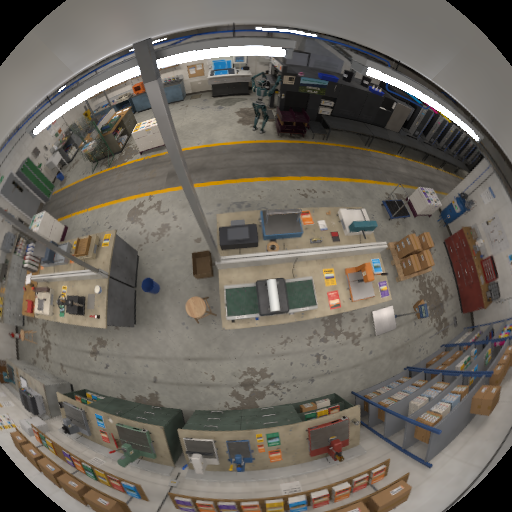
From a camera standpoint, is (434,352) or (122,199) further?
(122,199)

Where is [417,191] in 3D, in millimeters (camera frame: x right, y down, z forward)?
(4021, -1606, 3396)

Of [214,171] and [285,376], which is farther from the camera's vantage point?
[214,171]

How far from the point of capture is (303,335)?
2.723m

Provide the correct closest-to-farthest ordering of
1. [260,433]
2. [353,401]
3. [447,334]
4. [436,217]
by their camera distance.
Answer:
[260,433] → [353,401] → [447,334] → [436,217]

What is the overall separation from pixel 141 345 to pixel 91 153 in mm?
5248

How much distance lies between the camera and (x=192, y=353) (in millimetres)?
2569

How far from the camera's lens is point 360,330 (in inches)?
107.96

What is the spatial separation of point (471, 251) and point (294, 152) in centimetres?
513.3

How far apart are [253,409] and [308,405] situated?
2.643 feet

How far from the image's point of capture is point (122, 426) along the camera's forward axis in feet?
4.230

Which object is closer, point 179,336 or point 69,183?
point 179,336

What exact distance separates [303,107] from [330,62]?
3.502m

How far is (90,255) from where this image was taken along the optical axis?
2.062 metres

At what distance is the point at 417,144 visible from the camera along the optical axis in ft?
14.384

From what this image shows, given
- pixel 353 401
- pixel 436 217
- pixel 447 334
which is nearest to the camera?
pixel 353 401

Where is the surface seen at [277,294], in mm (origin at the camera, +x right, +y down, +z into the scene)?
(202, 362, 1772)

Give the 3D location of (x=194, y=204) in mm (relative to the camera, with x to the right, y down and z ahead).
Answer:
(-357, -299, 1049)

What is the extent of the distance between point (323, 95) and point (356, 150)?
1.837 metres

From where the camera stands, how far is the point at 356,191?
3810 millimetres

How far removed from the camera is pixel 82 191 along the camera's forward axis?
374.1cm

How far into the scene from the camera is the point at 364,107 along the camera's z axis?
3.820m

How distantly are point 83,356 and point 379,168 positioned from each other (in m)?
8.389
